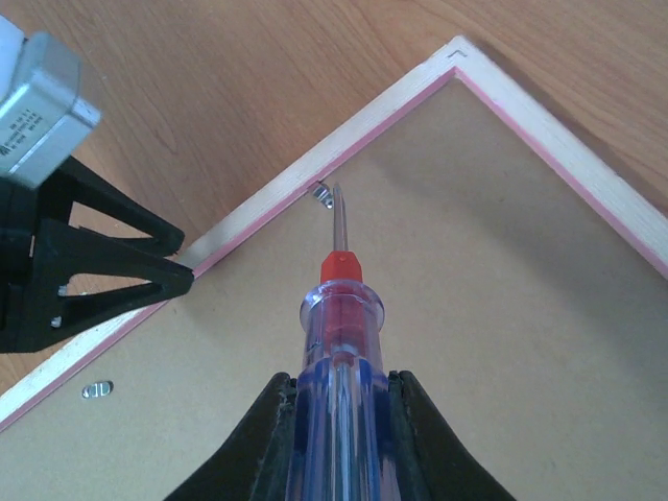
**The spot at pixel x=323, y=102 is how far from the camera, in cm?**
Approx. 26.7cm.

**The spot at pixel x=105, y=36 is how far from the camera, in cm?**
Approx. 34.2cm.

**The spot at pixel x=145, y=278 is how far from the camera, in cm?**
Approx. 20.2cm.

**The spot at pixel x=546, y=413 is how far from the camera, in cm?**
Approx. 19.3cm.

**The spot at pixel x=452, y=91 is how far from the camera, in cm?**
Approx. 24.3cm.

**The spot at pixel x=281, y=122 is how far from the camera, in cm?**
Approx. 27.2cm.

